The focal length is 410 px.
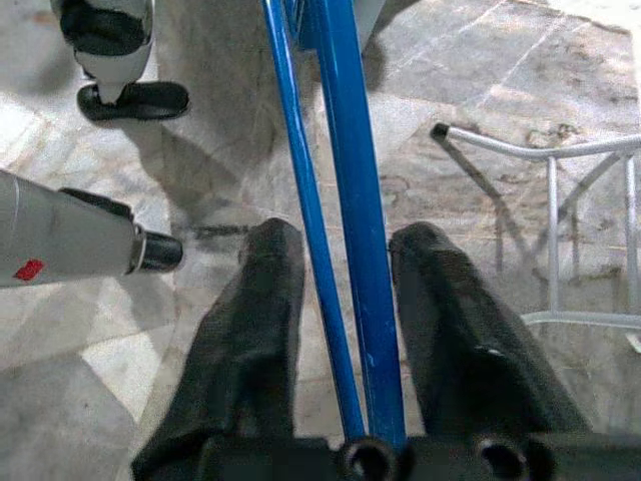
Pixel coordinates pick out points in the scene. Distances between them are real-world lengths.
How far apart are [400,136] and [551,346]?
58.3 centimetres

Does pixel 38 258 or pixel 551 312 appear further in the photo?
pixel 551 312

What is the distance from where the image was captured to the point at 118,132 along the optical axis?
28.58 inches

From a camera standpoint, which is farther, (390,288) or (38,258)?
(38,258)

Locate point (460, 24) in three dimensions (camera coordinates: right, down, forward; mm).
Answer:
(324, -483, 925)

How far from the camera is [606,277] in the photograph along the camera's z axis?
97.5 cm

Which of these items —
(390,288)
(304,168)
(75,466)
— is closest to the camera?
(390,288)

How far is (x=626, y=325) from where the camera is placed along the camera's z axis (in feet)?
2.248

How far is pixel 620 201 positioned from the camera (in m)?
1.004

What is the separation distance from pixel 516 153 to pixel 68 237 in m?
0.817

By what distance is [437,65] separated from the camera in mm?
902

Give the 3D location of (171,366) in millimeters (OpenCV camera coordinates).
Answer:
(-259, 230, 717)

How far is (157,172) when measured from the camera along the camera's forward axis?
0.734 m

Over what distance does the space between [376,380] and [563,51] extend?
118.6cm

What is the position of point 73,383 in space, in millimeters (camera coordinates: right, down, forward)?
(-414, 248, 686)

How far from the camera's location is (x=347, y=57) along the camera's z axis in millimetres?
79

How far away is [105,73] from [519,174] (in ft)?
2.788

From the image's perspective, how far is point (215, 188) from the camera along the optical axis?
29.79 inches

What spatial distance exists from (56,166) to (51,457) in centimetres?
48.8

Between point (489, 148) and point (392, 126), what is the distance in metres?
0.211

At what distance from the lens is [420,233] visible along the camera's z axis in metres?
0.093

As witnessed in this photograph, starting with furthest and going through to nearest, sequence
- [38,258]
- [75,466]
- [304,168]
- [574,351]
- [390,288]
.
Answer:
[574,351] → [75,466] → [38,258] → [304,168] → [390,288]

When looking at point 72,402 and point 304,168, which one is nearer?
point 304,168
